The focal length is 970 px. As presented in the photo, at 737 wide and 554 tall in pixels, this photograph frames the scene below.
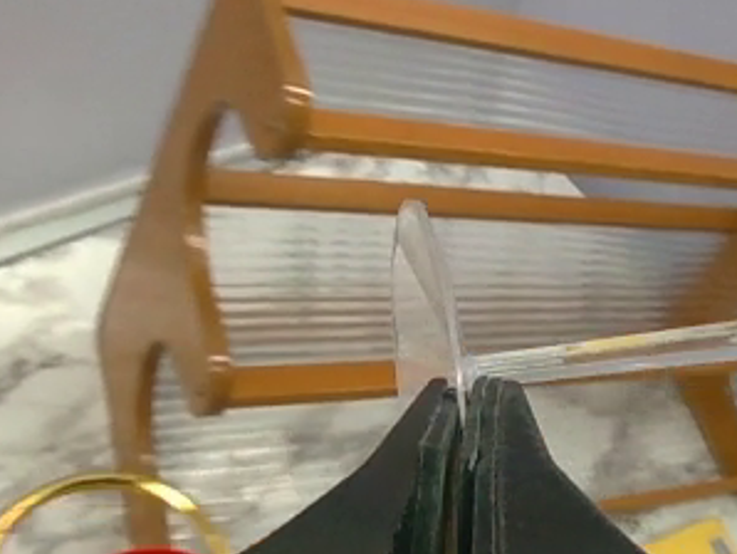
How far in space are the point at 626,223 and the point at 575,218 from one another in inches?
2.07

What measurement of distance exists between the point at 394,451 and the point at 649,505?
671 millimetres

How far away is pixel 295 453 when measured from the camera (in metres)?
0.65

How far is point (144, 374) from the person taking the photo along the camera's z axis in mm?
556

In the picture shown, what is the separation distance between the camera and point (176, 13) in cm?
64.2

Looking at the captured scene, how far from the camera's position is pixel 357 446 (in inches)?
26.34

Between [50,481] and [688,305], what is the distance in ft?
1.63

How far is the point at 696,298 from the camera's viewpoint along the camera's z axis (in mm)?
778

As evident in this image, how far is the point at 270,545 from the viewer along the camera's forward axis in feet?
0.28

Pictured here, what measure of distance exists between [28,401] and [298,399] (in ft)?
0.67

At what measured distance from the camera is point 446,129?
0.43 meters

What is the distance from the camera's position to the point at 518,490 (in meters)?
0.10

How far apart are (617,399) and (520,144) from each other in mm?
406

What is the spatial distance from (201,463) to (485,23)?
0.32 metres

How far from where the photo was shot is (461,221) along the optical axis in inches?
24.41

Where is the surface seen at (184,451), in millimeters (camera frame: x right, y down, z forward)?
(-111, 107, 619)

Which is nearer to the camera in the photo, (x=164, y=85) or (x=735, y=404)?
(x=164, y=85)

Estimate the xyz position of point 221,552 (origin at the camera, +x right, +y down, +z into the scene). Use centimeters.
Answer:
(-7.7, 14.7, 53.2)

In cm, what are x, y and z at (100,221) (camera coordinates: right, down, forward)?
(-18.3, -3.8, 70.6)

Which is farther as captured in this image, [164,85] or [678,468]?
[678,468]

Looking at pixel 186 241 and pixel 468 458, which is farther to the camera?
pixel 186 241

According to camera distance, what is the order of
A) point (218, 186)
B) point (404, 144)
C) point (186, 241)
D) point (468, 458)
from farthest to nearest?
point (218, 186) > point (186, 241) > point (404, 144) > point (468, 458)

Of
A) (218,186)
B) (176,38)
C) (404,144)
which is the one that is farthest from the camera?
(176,38)
